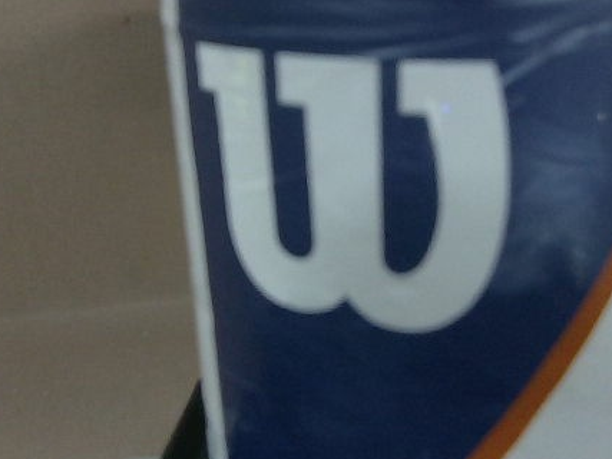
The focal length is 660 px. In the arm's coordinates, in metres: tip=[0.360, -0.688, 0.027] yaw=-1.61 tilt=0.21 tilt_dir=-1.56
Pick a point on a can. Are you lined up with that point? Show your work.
Can: at (430, 19)
Where the gripper would land: (372, 360)
Error right in the image ≈ -0.006 m (as if seen from straight overhead; perspective puts the point's pixel right of the landing spot)
Error up in the image ≈ 0.087 m
Image right, in the arm's axes = (cos(yaw), sin(yaw)) = (cos(-1.61), sin(-1.61)) = (-0.039, -0.999)
Image up, in the arm's axes = (-sin(yaw), cos(yaw)) = (0.999, -0.039)
Move = error right × image right + error up × image up = -0.006 × (-0.039, -0.999) + 0.087 × (0.999, -0.039) = (0.087, 0.003) m
New position = tip + move = (0.360, -0.688) + (0.087, 0.003) = (0.447, -0.685) m
Distance to move = √(0.087² + 0.003²) = 0.087 m
Lined up (within 0.02 m)? 0.087 ≥ 0.02, so no
